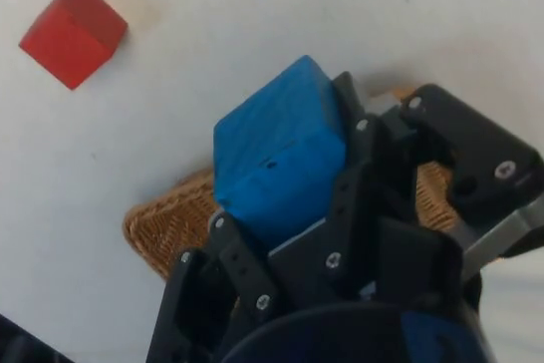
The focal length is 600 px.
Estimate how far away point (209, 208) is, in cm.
58.1
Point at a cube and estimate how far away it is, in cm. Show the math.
Position in the image: (76, 35)
Opposite edges: (45, 68), (105, 2)
Span in pixels = √((105 - 45)² + (68 - 2)²) = 89 px
Physical span ≈ 6.6 cm
Depth = focal length × physical span / span in pixels = 600 × 6.6 / 89 = 44.5 cm
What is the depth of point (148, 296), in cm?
71.3
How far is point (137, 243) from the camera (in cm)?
55.3
